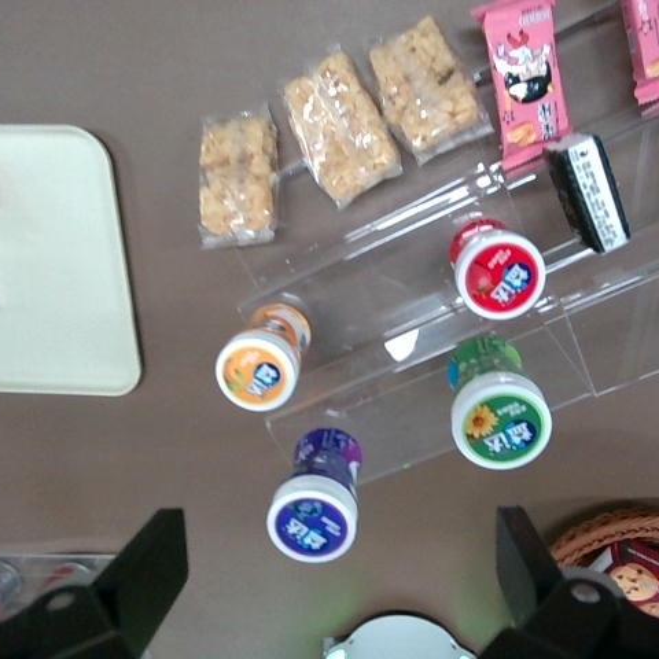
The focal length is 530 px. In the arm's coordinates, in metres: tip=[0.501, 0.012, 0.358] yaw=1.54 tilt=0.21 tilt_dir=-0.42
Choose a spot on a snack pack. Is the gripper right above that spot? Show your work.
Snack pack: at (518, 28)
Going straight down, the gripper lands at: (400, 264)
Gap right in the picture ~ 0.089 m
Gap up in the picture ~ 0.184 m
Picture right, in the arm's axes = (cos(yaw), sin(yaw)) = (cos(1.54), sin(1.54)) = (0.031, 1.000)
Picture up, in the arm's axes = (-sin(yaw), cos(yaw)) = (-1.000, 0.031)
Move = gap right * picture right + gap up * picture up = 0.089 * (0.031, 1.000) + 0.184 * (-1.000, 0.031) = (-0.181, 0.095) m
Goal = tip + move = (0.501, 0.012) + (-0.181, 0.095) = (0.320, 0.107) m
Distance to move = sqrt((-0.181)**2 + 0.095**2) = 0.204 m
Lined up (within 0.02 m)? 0.204 >= 0.02, so no
